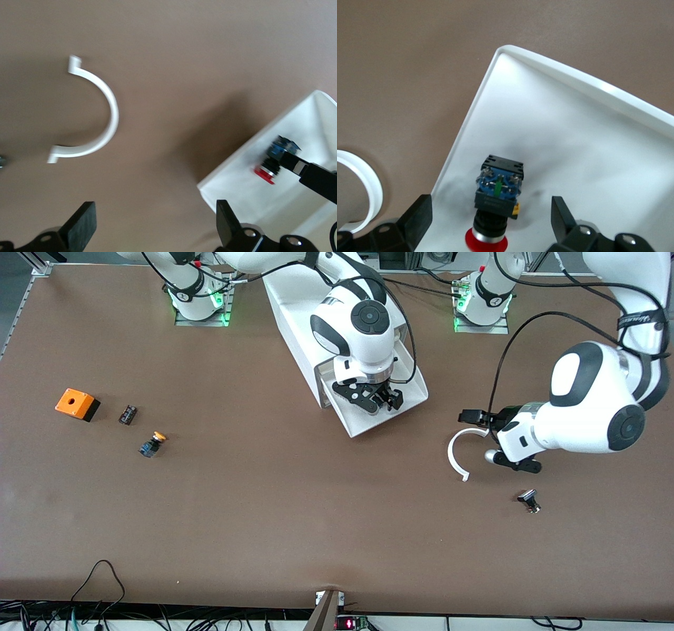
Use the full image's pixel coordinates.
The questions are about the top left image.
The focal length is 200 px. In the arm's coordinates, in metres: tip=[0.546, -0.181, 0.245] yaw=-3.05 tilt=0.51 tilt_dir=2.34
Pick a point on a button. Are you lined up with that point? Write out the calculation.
Button: pixel (270, 163)
Going straight down, the gripper lands at: (118, 103)
Gap right in the picture ≈ 0.221 m
Gap up in the picture ≈ -0.081 m
Picture right, in the arm's axes = (cos(yaw), sin(yaw)) = (cos(-3.05), sin(-3.05)) = (-0.996, -0.091)
Picture up, in the arm's axes = (-sin(yaw), cos(yaw)) = (0.091, -0.996)
Move = gap right · picture right + gap up · picture up = 0.221 · (-0.996, -0.091) + (-0.081) · (0.091, -0.996) = (-0.227, 0.061) m
Goal = tip + move = (0.546, -0.181) + (-0.227, 0.061) = (0.319, -0.120) m
Length of the move = √((-0.227)² + 0.061²) = 0.235 m
Lined up (within 0.02 m)? 0.235 ≥ 0.02, so no
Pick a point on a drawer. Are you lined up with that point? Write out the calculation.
Drawer: pixel (236, 178)
Going straight down, the gripper lands at: (118, 103)
Gap right in the picture ≈ 0.170 m
Gap up in the picture ≈ -0.113 m
Picture right, in the arm's axes = (cos(yaw), sin(yaw)) = (cos(-3.05), sin(-3.05)) = (-0.996, -0.091)
Picture up, in the arm's axes = (-sin(yaw), cos(yaw)) = (0.091, -0.996)
Move = gap right · picture right + gap up · picture up = 0.170 · (-0.996, -0.091) + (-0.113) · (0.091, -0.996) = (-0.180, 0.097) m
Goal = tip + move = (0.546, -0.181) + (-0.180, 0.097) = (0.366, -0.084) m
Length of the move = √((-0.180)² + 0.097²) = 0.204 m
Lined up (within 0.02 m)? 0.204 ≥ 0.02, so no
